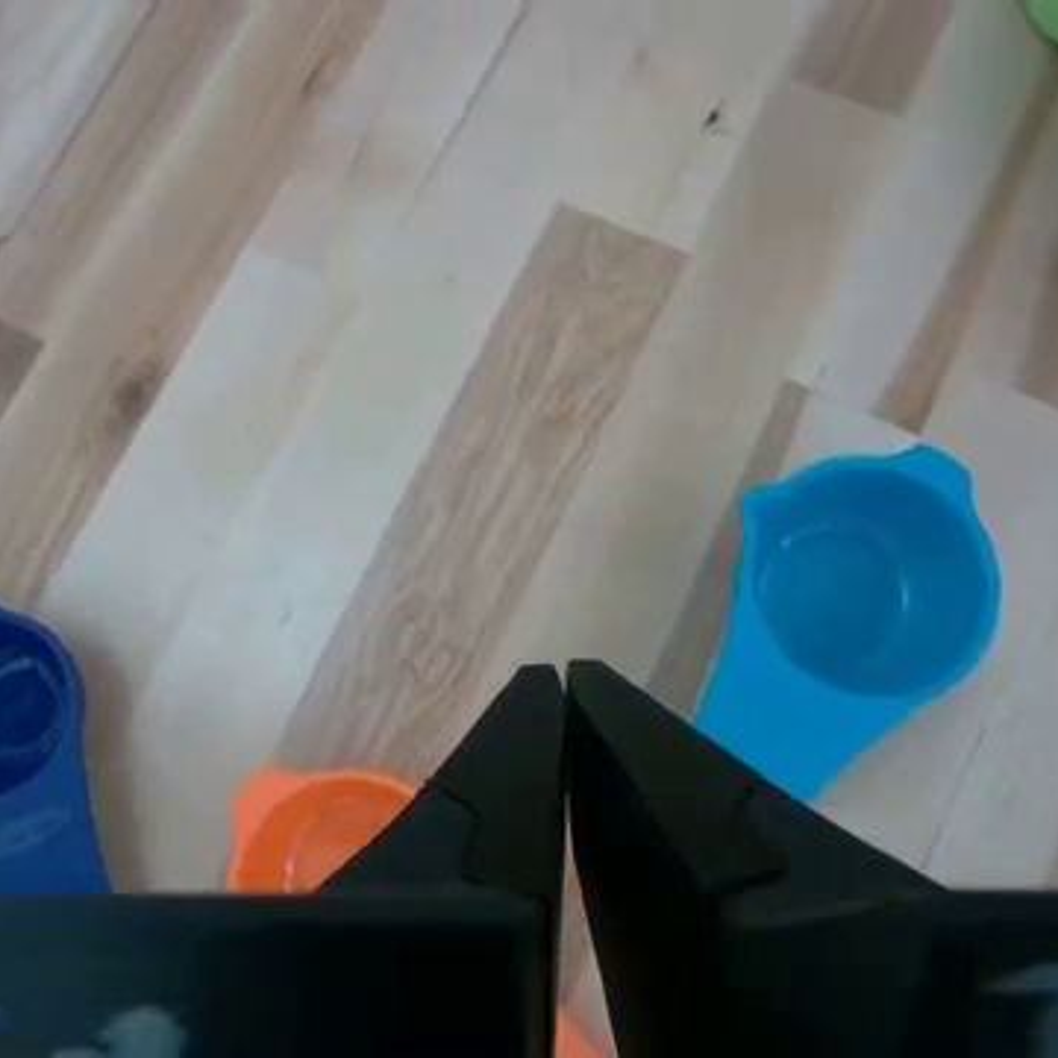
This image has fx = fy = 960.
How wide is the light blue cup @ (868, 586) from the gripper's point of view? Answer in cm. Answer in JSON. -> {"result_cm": 6.5}
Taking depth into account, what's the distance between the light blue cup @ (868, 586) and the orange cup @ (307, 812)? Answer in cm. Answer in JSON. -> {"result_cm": 17.2}
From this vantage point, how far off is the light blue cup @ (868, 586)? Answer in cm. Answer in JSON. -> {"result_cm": 27.7}
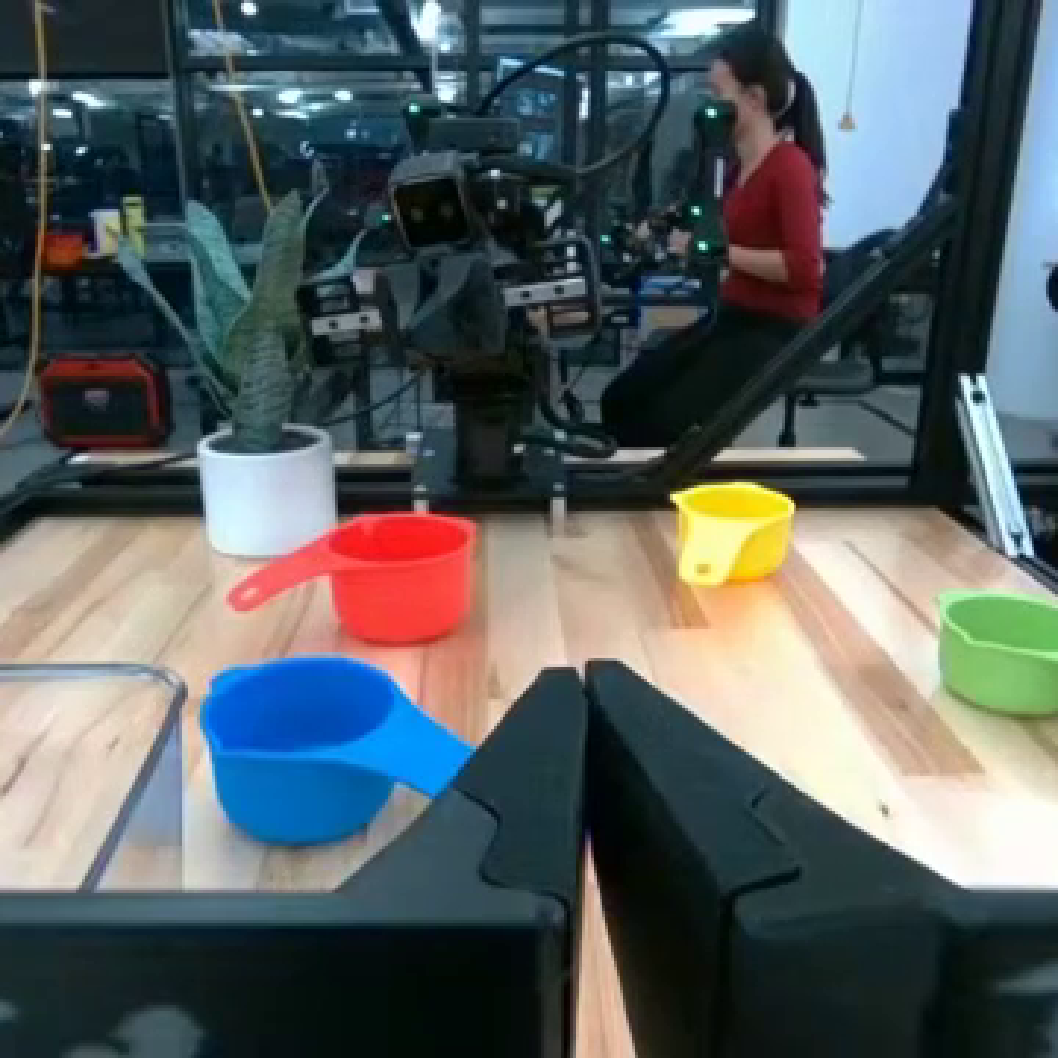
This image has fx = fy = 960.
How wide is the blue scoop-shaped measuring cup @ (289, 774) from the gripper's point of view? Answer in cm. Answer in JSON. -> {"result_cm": 8.6}
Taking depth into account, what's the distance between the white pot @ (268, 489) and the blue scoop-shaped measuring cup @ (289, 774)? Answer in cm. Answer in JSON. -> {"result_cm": 33.0}
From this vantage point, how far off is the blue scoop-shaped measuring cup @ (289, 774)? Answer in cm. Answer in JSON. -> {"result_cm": 35.7}
